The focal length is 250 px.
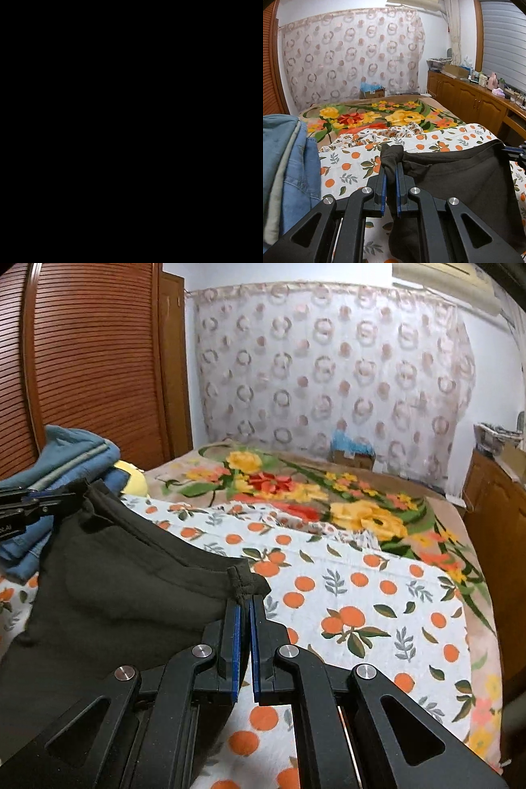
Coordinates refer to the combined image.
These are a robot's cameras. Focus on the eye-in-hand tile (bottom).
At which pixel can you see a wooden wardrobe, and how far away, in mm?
[64,364], 573 mm

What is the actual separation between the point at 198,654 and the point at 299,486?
3.421 feet

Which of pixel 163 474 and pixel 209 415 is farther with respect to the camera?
pixel 209 415

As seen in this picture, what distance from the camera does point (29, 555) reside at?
0.23 meters

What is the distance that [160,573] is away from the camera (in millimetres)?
172

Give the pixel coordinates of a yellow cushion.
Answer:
(130,482)

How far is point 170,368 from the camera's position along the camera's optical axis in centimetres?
119.9

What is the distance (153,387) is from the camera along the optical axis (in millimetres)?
1061

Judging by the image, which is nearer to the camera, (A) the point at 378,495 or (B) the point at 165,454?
(A) the point at 378,495

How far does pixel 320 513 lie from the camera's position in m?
0.90

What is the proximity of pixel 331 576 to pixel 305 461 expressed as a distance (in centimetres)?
112.6

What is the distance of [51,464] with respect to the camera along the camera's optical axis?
0.880ft

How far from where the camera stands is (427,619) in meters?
0.21

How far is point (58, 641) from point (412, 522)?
1066 millimetres

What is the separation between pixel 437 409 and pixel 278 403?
1228 millimetres

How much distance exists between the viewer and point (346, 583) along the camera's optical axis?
0.25 m

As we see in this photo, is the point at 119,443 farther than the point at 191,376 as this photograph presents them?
No

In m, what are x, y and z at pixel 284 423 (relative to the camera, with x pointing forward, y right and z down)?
(1.897, 0.182, -0.819)

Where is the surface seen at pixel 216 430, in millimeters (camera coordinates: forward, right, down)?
(2144, -405, -875)
